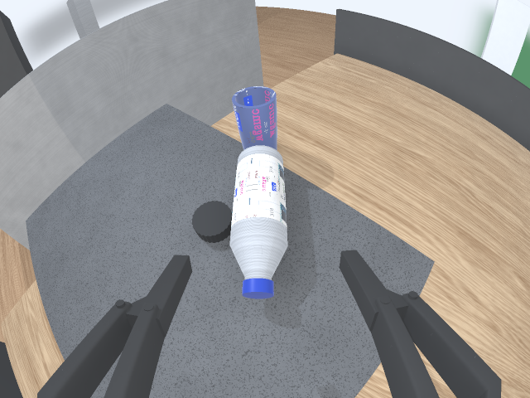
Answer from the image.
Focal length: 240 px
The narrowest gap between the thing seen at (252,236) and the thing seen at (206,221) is 6 mm.
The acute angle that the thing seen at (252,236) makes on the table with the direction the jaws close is 88 deg.
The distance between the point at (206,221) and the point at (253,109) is 147 mm.
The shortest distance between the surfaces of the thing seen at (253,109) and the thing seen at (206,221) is 92 mm.
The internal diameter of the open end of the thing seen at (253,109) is 49 mm.
